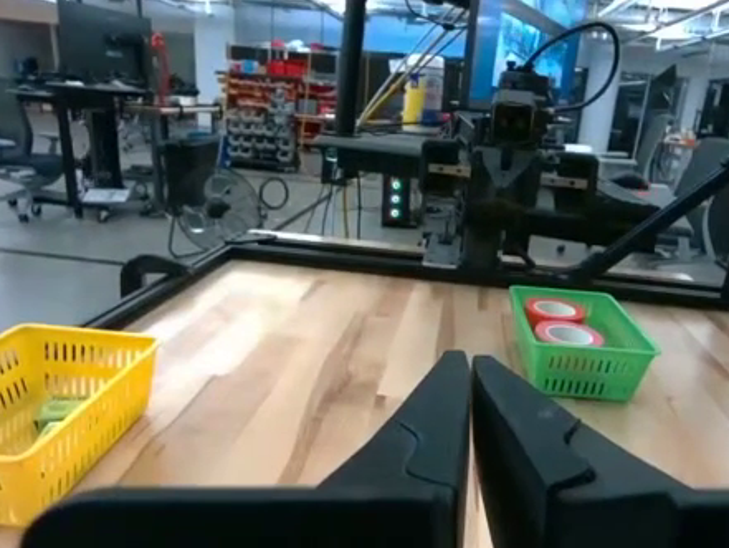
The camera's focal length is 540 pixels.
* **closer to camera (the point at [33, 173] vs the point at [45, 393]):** The point at [45, 393]
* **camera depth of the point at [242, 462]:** 15 inches
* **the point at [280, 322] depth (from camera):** 22 inches
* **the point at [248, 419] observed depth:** 16 inches
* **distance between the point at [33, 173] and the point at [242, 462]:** 146 inches
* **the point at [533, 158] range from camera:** 22 inches
